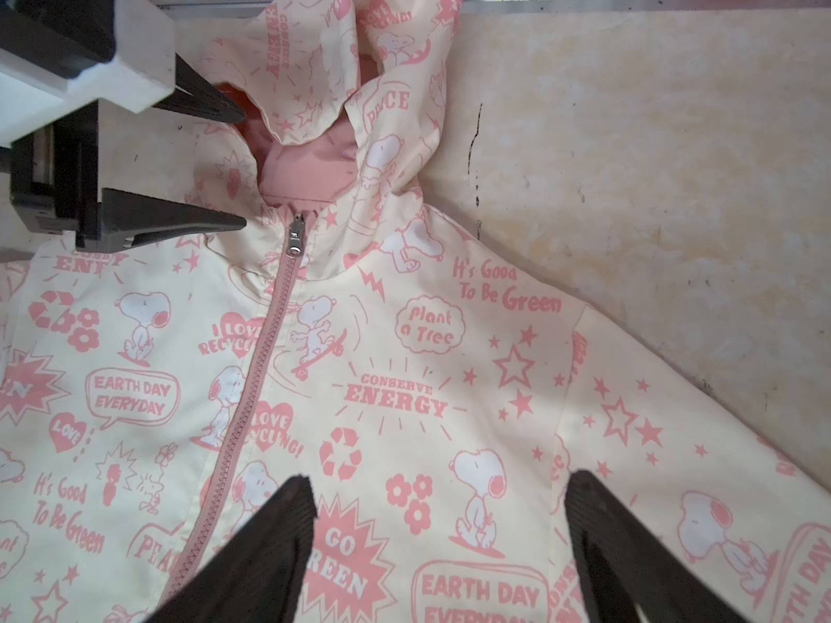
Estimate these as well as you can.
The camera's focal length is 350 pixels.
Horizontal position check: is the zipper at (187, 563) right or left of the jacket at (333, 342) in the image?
left
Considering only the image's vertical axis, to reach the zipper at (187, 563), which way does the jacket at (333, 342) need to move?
down
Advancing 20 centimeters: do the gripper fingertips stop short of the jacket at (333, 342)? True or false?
false
